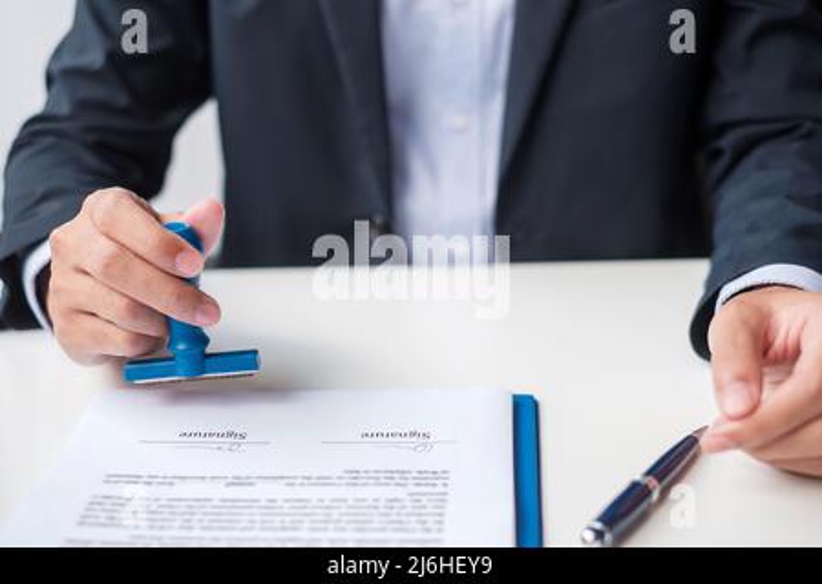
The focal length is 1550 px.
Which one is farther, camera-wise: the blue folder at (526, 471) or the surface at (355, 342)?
The surface at (355, 342)

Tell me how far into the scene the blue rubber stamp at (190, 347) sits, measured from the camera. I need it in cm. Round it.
97cm

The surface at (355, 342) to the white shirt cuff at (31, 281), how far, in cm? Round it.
23cm

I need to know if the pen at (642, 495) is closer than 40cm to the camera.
No

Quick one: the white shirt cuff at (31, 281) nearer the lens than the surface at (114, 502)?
No

